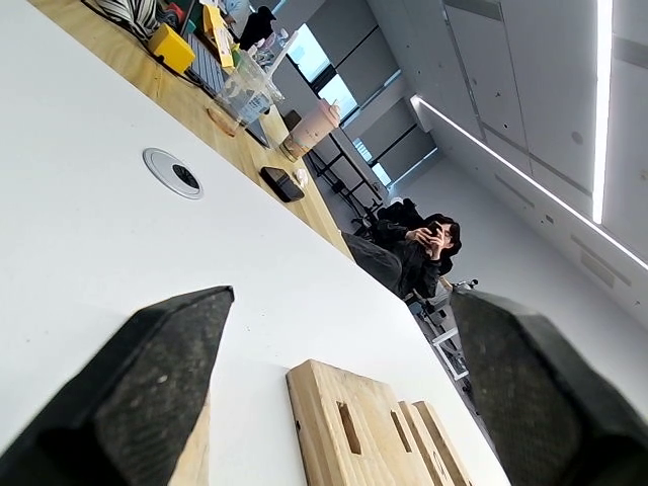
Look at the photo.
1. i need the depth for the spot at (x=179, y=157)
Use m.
about 0.341 metres
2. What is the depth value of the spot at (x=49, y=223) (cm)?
about 17.2 centimetres
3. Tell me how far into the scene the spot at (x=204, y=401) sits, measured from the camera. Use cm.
about 7.9 centimetres
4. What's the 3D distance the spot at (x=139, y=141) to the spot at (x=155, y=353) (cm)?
about 31.4 centimetres
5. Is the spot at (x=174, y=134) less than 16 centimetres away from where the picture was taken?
no
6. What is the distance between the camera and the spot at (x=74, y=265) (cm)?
about 16.9 centimetres
